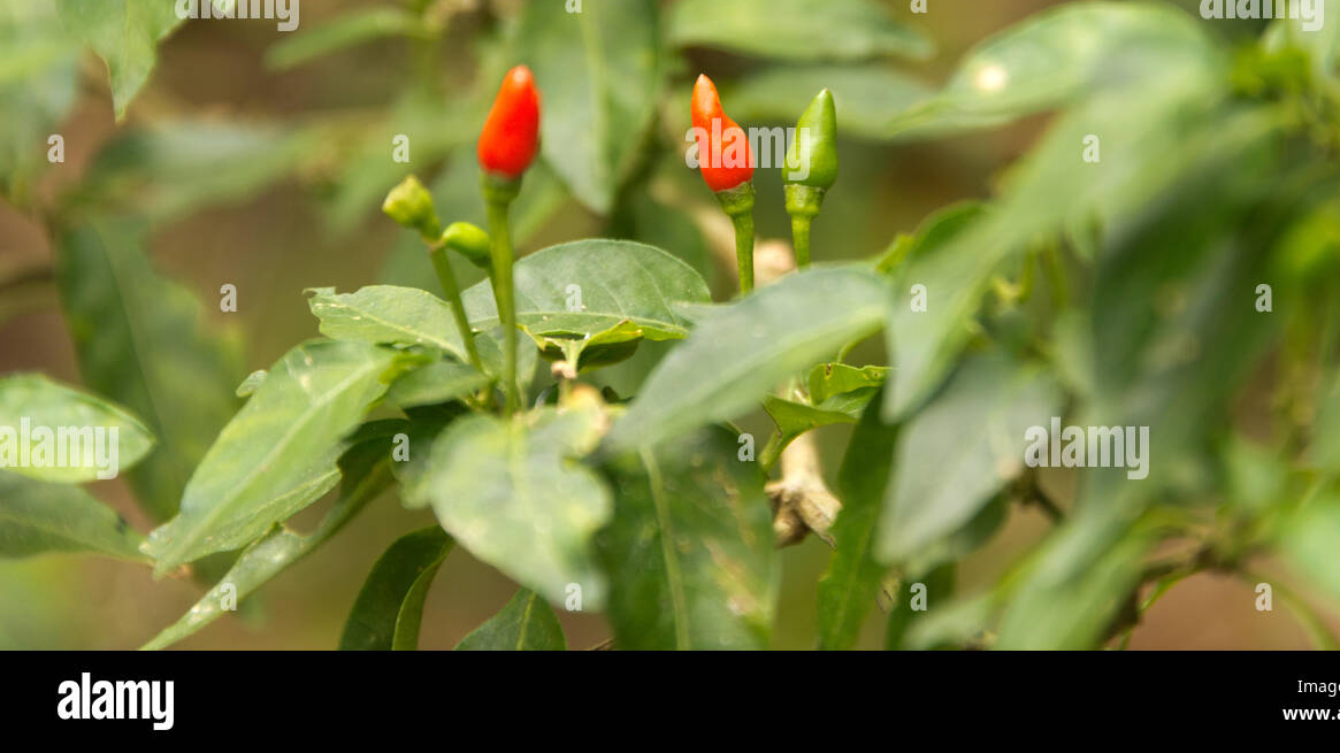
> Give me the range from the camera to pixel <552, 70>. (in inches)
15.1 inches, roughly.
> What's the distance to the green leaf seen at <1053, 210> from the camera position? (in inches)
About 9.0 inches from the camera.
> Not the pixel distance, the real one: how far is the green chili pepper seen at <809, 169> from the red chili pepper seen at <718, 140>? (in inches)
0.6 inches or so.
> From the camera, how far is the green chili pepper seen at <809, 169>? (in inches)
11.6 inches, roughly.
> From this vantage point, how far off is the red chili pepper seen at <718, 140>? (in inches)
Somewhere near 11.8 inches.
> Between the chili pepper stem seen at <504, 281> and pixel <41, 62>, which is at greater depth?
Pixel <41, 62>, it's more distant.
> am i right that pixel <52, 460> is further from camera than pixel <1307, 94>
yes
